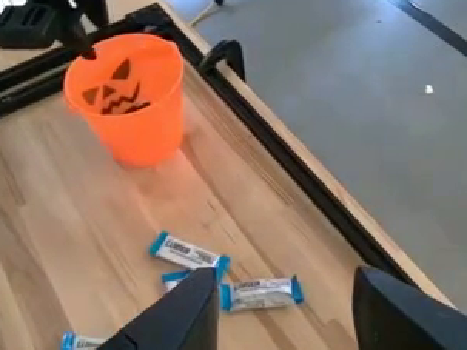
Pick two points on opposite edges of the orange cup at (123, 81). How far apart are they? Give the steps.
True span ≈ 16.7 cm
Edge pixels: (122, 162), (125, 35)
Span in the image = √((125 − 122)² + (162 − 35)²) = 127 px
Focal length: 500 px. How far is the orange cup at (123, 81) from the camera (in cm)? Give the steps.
Depth = focal length × true span ÷ span in the image = 500 × 16.7 ÷ 127 = 65.7 cm
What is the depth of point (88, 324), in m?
0.555
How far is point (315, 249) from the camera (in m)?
0.592
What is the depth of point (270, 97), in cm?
194.7
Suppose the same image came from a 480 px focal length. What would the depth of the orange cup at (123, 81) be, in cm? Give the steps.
Depth = focal length × true span ÷ span in the image = 480 × 16.7 ÷ 127 = 63.1 cm
